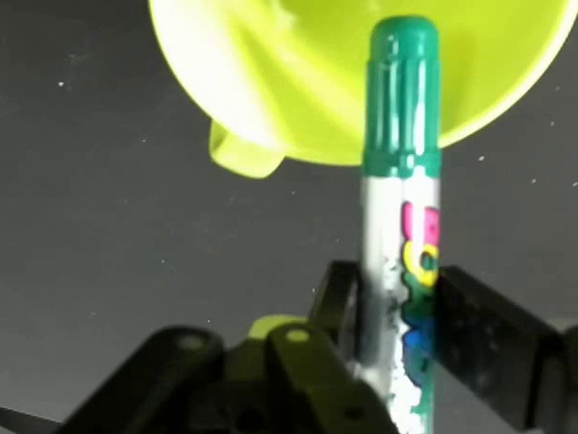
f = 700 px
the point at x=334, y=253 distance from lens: 13.6 inches
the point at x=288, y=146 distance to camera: 6.7 inches
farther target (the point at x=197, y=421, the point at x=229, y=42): the point at x=229, y=42
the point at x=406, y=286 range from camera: 6.1 inches
